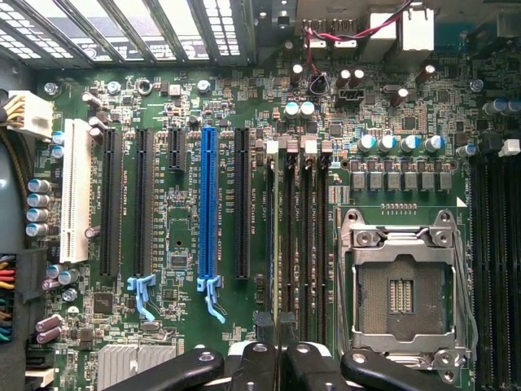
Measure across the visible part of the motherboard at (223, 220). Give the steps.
Real span ~ 27.1 cm
Edges: (35, 221), (473, 220)
Span in pixels = sqrt((473 - 35)**2 + (221 - 220)**2) = 438 px
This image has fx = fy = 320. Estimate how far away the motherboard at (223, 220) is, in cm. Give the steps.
Depth = focal length * real span / span in pixels = 320 * 27.1 / 438 = 19.8 cm
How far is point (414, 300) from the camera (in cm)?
19.1
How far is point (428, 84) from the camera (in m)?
0.201
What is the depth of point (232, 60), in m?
0.199
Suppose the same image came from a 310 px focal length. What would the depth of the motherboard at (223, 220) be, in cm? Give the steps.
Depth = focal length * real span / span in pixels = 310 * 27.1 / 438 = 19.2 cm
